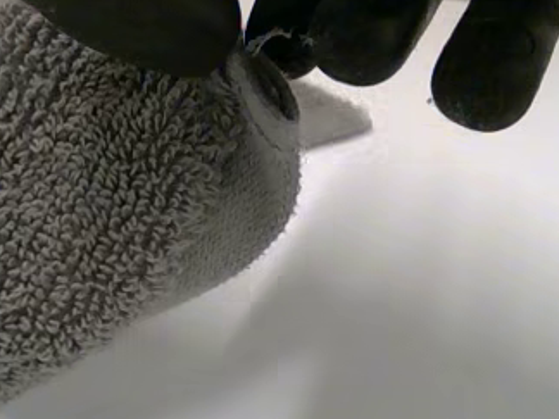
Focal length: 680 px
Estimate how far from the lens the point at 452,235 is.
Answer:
From the lens, the point at 452,235 is about 24.9 centimeters away.
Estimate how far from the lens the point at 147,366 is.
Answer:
From the lens, the point at 147,366 is about 18.3 centimeters away.
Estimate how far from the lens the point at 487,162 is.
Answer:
From the lens, the point at 487,162 is about 30.1 centimeters away.
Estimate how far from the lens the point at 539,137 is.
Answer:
From the lens, the point at 539,137 is about 33.2 centimeters away.
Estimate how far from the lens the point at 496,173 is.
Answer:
From the lens, the point at 496,173 is about 29.3 centimeters away.
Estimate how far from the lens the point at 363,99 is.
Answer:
From the lens, the point at 363,99 is about 34.5 centimeters away.
